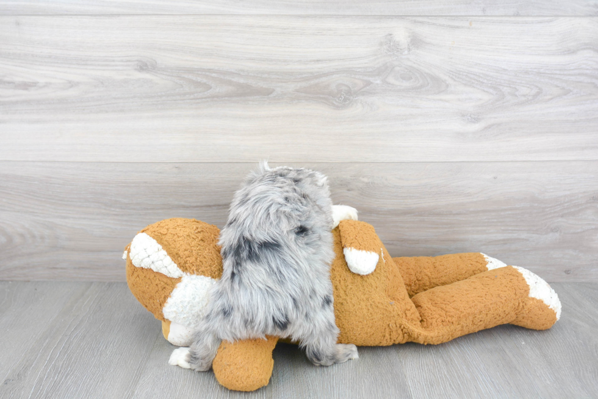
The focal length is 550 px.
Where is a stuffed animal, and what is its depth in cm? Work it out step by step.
Pixel: (358, 295)
Opposite edges: (129, 286), (559, 304)
Span in the image = √((559 − 129)² + (304 − 286)²) = 430 px
True span ≈ 64.0 cm
Distance from the camera = focal length × true span ÷ span in the image = 550 × 64.0 ÷ 430 = 81.9 cm
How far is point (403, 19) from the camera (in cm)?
90.5
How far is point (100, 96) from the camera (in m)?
0.938
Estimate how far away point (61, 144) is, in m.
0.960
